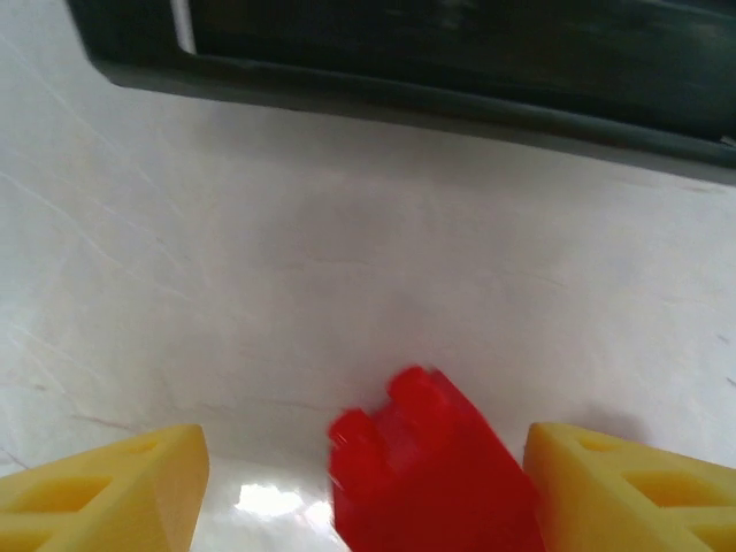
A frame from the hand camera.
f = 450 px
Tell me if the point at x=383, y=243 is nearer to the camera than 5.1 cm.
No
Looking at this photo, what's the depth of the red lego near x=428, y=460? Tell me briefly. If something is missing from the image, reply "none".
The camera is 8 cm from the red lego near x=428, y=460.
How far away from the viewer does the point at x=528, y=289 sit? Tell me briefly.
About 11 cm from the camera.
